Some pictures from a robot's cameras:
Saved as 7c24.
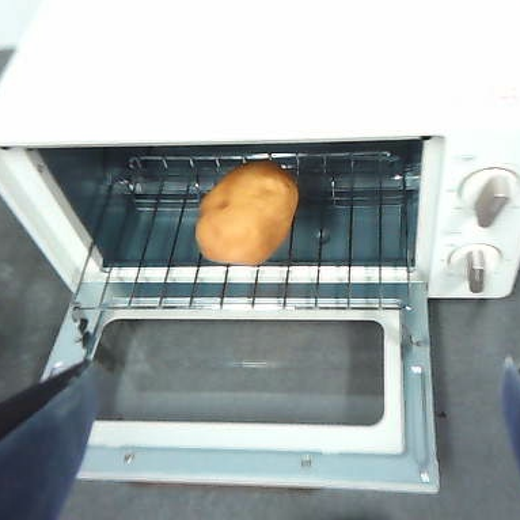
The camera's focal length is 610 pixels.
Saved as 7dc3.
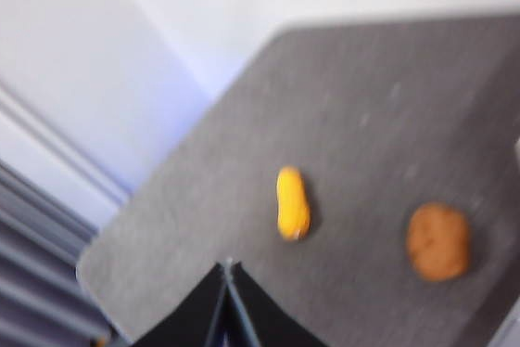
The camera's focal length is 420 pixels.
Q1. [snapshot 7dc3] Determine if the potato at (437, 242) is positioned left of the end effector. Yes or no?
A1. no

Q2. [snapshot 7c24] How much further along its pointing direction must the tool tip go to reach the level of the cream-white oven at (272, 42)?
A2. roughly 337 millimeters

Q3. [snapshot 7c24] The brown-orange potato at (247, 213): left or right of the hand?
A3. left

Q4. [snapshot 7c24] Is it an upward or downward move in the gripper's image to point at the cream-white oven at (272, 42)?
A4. up

